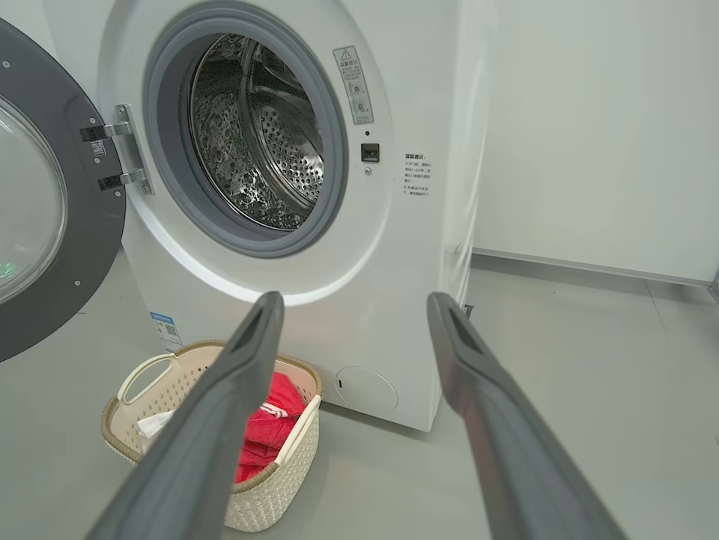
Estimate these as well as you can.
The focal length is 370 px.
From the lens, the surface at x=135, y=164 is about 554 mm away.
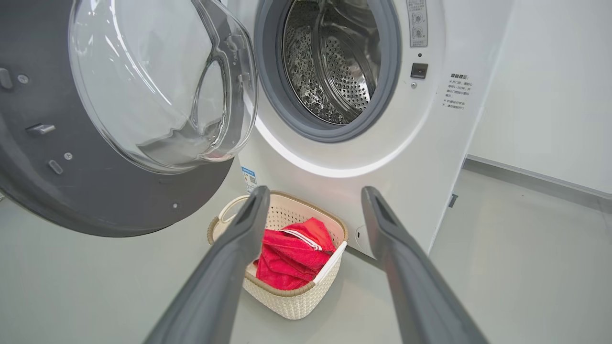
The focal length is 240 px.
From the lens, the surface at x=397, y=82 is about 365 mm away.
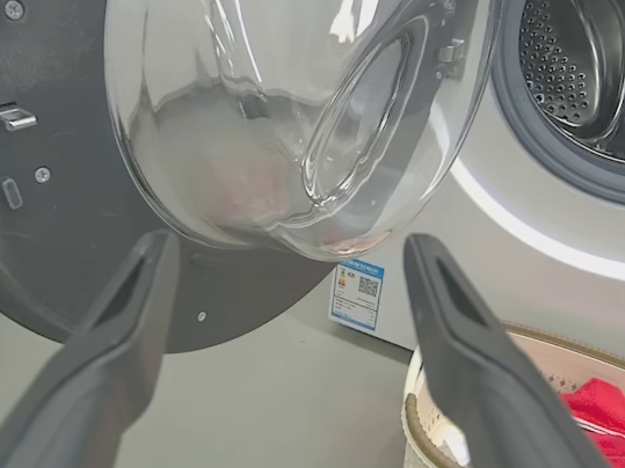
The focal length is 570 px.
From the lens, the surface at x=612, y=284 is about 584 mm away.
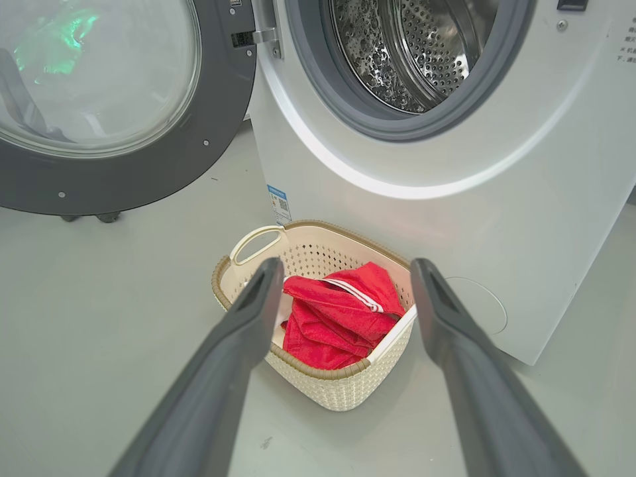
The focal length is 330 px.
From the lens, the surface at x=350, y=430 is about 412 mm away.
